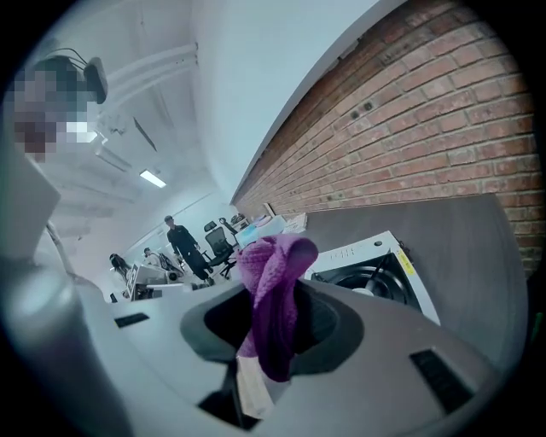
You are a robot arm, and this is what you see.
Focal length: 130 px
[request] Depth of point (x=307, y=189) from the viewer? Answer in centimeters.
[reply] Its depth is about 97.9cm.
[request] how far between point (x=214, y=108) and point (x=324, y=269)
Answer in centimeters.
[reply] ~176.6cm
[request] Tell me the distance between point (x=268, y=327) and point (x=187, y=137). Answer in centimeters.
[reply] My estimate is 343.5cm.
